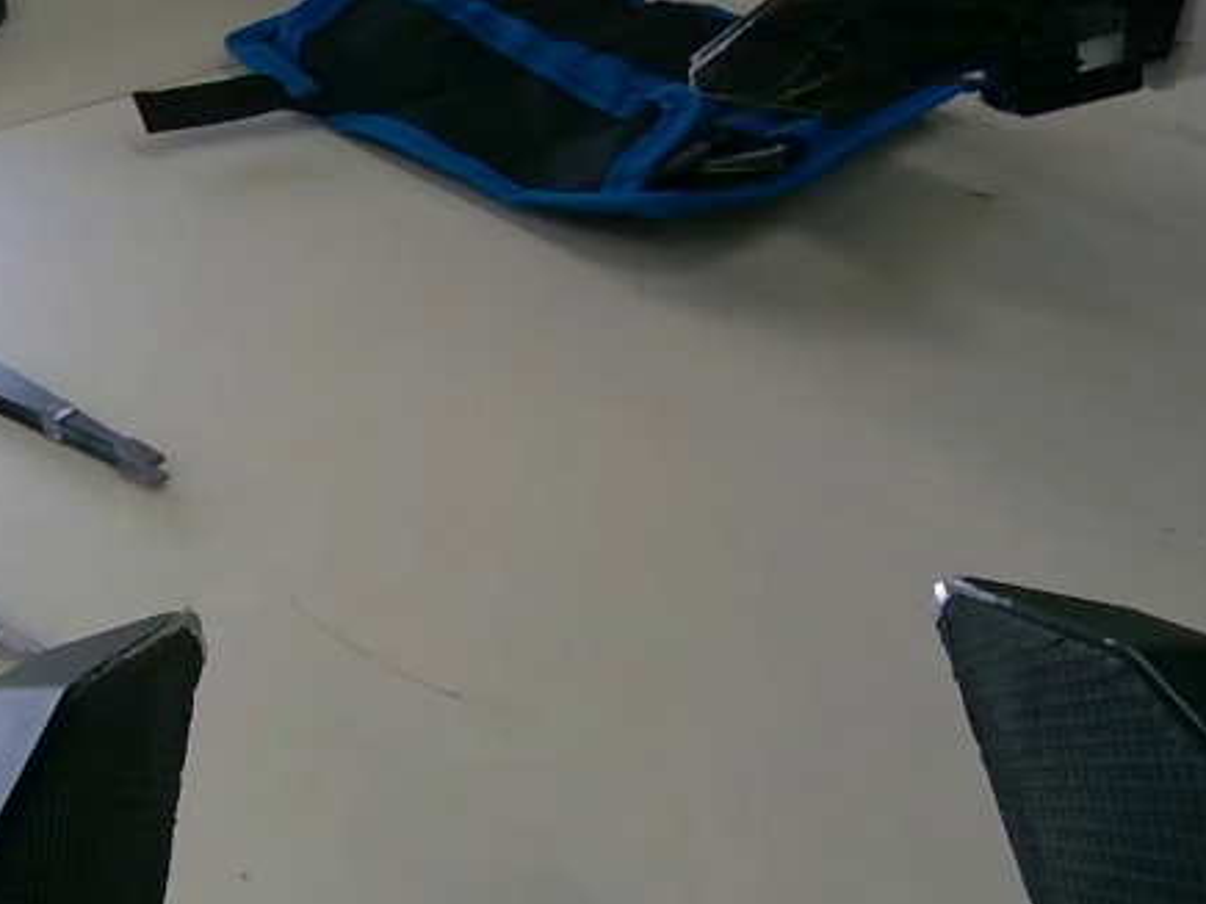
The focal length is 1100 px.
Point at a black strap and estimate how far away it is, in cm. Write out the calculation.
Location: (242, 98)
Endpoints: (138, 112), (289, 92)
Size in pixels = sqrt((289 - 138)**2 + (112 - 92)**2) = 152 px
Actual size ~ 4.9 cm
Distance from the camera = focal length * actual size / size in pixels = 1100 * 4.9 / 152 = 35.5 cm
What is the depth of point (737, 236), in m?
0.311
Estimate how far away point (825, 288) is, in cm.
29.1
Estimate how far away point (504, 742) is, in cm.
18.3
